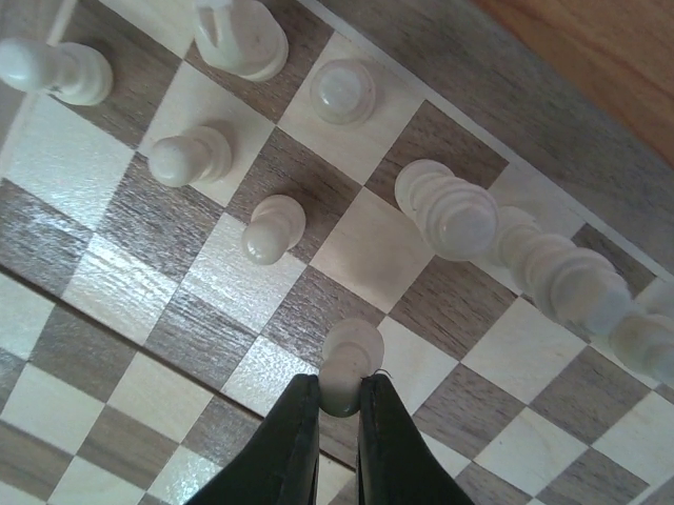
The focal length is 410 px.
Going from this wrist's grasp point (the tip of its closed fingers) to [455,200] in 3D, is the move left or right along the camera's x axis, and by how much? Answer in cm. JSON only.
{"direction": "right", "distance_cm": 2.1}

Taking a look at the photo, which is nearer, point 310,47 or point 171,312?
point 310,47

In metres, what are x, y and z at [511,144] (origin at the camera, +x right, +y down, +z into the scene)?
(0.050, -0.031, 0.117)

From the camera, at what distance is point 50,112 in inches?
4.64

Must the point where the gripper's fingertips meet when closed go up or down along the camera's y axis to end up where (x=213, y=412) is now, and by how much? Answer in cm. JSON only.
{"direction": "down", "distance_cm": 2.4}

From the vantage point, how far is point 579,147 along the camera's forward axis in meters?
0.12

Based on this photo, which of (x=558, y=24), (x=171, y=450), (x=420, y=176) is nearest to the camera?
(x=420, y=176)

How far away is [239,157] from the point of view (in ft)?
0.40

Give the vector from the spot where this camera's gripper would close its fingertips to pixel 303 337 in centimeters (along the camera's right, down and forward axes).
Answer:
(-1.2, -0.5, 4.2)

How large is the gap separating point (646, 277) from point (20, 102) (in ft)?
0.64

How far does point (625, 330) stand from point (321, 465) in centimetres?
11.2

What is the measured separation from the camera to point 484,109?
0.12 metres

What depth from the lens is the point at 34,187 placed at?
0.12 meters

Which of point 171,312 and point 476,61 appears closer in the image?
point 476,61

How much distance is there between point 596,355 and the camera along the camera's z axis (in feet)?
0.45

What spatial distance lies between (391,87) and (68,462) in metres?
0.18

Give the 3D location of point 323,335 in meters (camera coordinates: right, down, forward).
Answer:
(-0.005, 0.028, 0.137)

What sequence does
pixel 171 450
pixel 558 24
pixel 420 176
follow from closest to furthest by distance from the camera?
pixel 420 176
pixel 558 24
pixel 171 450

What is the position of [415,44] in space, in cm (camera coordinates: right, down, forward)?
(2.1, -5.6, 11.0)

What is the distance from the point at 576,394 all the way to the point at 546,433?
1.9 cm

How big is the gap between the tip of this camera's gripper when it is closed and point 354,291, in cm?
4.3

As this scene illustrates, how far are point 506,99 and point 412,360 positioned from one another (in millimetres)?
86

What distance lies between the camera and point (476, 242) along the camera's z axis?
77 millimetres

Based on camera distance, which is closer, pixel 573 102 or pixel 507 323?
pixel 573 102

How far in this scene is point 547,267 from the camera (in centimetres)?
8.3

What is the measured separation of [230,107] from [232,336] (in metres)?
0.07

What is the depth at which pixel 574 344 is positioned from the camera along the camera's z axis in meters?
0.14
